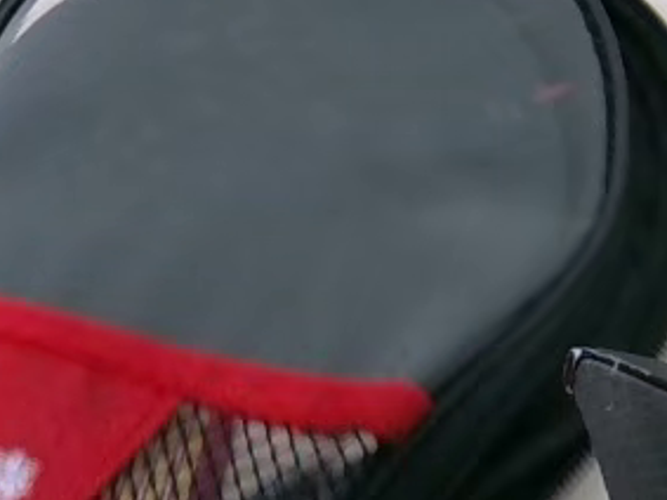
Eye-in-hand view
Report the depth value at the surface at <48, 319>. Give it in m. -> About 0.181 m.
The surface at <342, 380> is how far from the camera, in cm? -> About 17.5 cm.
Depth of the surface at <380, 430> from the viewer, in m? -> About 0.168 m.
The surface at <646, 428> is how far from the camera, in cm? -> About 9.6 cm.
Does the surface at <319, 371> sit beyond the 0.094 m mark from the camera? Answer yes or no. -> Yes.
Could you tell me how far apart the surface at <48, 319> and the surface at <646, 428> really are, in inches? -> About 4.8 in.
